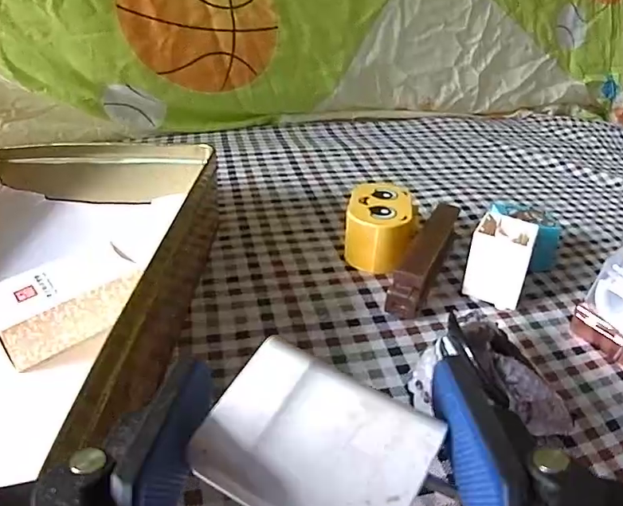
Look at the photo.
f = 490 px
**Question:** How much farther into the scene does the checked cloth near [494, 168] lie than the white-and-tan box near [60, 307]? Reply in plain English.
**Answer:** The range offset of the checked cloth near [494, 168] beyond the white-and-tan box near [60, 307] is 0.244 m.

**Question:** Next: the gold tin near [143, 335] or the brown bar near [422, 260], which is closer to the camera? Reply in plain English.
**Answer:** Of the gold tin near [143, 335] and the brown bar near [422, 260], the camera is closer to the gold tin.

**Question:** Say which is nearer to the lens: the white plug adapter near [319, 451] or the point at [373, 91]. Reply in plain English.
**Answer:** In the comparison between the white plug adapter near [319, 451] and the point at [373, 91], the closer to the camera is the white plug adapter near [319, 451].

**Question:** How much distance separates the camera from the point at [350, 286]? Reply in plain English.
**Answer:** The picture puts the point at [350, 286] at a depth of 0.266 m.

